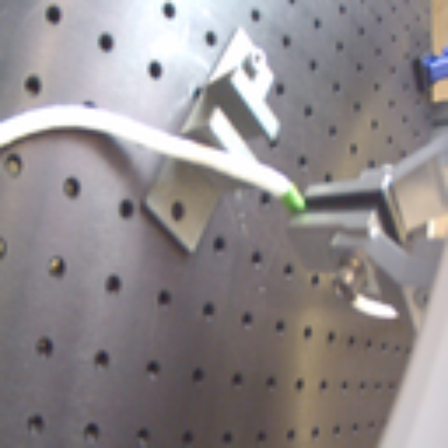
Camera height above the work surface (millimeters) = 144
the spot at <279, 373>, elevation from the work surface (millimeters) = 0
